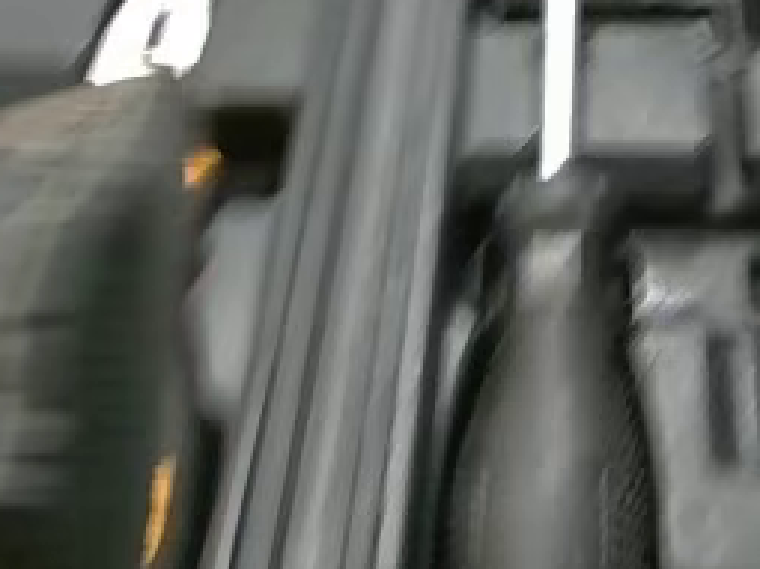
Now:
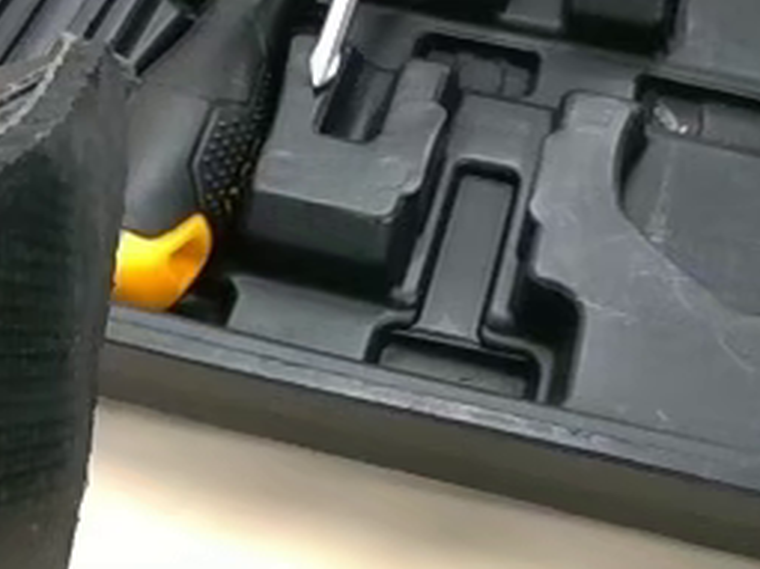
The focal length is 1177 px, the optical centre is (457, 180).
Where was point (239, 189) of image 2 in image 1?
out of view
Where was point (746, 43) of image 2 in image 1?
out of view
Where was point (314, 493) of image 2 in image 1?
out of view
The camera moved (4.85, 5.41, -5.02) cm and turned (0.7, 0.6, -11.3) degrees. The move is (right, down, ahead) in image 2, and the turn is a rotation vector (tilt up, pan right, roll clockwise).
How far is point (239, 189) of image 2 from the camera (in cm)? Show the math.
Match in image 1: out of view, so can't triangulate
Depth ≈ 19.7 cm
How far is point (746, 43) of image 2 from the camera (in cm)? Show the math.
Match in image 1: out of view, so can't triangulate
Depth ≈ 24.1 cm
